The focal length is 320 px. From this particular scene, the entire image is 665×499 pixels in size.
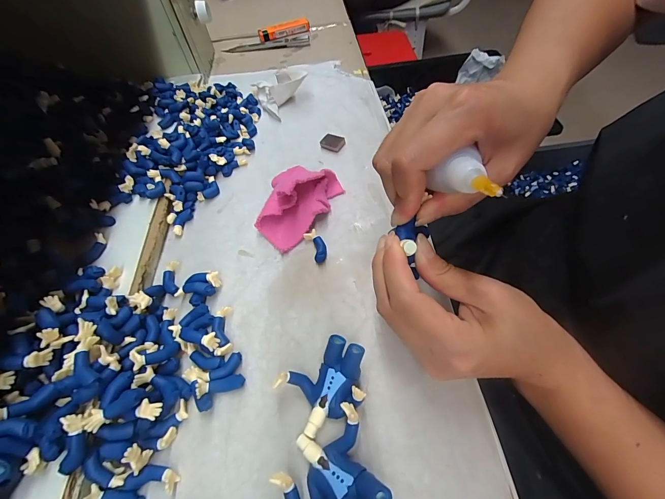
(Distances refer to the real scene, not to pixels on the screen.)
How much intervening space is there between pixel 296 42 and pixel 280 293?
0.424 m

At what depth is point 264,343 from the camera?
226mm

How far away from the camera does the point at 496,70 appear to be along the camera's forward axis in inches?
27.89

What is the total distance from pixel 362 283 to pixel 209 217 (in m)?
0.160

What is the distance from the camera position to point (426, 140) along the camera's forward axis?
15.5cm

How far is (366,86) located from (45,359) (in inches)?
15.87

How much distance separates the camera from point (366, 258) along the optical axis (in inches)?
10.28

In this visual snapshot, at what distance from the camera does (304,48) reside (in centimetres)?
48.4

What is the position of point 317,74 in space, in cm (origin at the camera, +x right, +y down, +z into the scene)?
(-2.0, -23.1, 42.7)

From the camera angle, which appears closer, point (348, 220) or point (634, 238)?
point (634, 238)

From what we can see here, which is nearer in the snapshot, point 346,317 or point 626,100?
point 346,317

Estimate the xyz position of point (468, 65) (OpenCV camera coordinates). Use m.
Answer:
(0.311, -0.421, 0.740)

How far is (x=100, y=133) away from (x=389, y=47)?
1.093 m

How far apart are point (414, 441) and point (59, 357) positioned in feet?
0.697

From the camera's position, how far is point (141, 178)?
0.993 ft

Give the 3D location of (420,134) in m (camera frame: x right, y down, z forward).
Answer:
(0.043, -0.057, 0.160)

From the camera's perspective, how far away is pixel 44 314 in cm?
19.8

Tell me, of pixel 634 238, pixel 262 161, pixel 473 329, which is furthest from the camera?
pixel 262 161

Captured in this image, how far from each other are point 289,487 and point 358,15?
1.253 m

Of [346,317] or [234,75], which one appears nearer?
[346,317]

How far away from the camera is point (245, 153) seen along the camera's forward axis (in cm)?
34.9

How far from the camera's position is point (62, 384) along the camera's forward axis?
18.2 centimetres

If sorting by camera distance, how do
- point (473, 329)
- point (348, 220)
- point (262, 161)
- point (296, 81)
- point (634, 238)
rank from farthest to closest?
point (296, 81), point (262, 161), point (348, 220), point (634, 238), point (473, 329)
